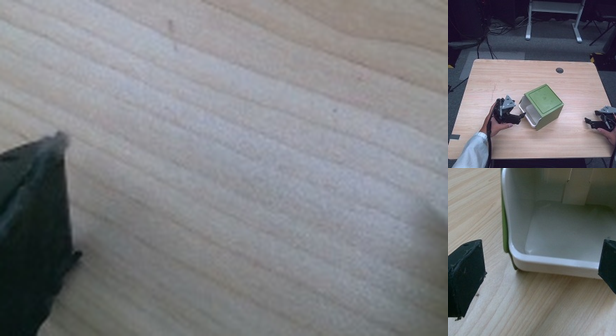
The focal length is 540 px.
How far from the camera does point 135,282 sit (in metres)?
0.098

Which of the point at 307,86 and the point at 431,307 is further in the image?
the point at 307,86

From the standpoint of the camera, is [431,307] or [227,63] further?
[227,63]

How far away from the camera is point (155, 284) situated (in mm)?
98

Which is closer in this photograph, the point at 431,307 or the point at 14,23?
the point at 431,307

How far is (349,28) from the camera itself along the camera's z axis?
0.402 ft

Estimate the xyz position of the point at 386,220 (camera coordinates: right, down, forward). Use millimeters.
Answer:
(31, 10, 103)

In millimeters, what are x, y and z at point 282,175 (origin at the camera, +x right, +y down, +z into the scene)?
(11, 1, 107)

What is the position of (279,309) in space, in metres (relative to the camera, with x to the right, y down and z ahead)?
(0.010, 0.024, 0.095)

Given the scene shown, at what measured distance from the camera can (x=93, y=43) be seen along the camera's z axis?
12.2 centimetres

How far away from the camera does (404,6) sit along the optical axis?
0.125 m

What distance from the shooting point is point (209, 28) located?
12.3 centimetres

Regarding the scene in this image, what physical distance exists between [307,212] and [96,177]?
1.65 inches

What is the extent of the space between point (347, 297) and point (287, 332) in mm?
12

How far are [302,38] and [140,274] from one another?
0.063m

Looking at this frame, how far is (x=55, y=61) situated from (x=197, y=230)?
0.170 ft

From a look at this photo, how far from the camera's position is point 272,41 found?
121 millimetres

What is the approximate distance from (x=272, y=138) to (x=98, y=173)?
36 millimetres

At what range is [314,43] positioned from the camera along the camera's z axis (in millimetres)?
121

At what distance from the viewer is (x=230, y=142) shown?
0.362 feet

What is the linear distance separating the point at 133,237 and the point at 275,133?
3.5 centimetres
